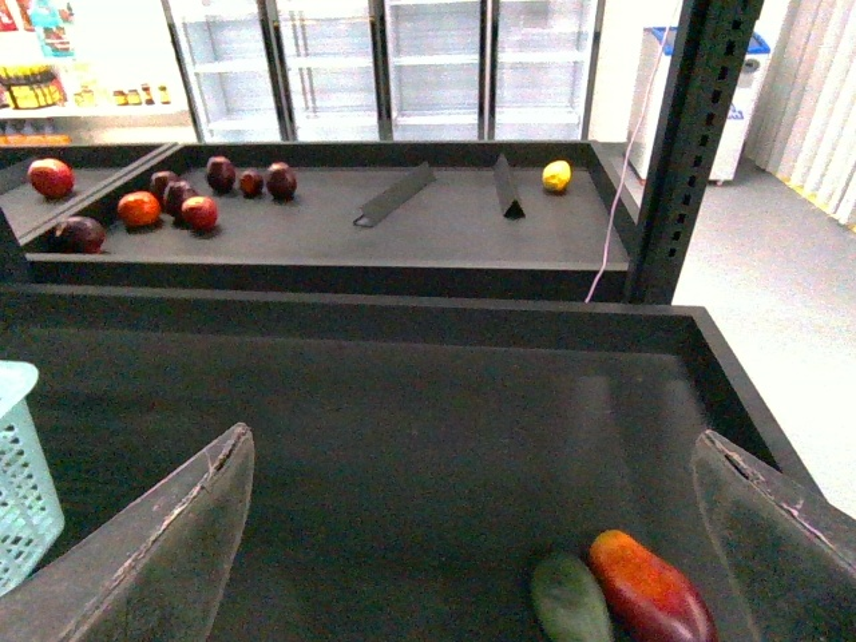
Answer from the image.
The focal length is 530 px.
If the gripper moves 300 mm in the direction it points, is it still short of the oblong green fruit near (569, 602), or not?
no
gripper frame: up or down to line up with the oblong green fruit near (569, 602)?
down
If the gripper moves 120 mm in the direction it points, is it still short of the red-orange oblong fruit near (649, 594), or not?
yes
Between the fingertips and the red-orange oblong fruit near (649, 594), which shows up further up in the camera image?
the fingertips
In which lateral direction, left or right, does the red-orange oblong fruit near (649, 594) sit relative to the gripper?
right
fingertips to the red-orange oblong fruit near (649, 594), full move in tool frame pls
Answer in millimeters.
178 right, 349 down and 198 forward
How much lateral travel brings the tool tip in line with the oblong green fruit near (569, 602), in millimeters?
109 right
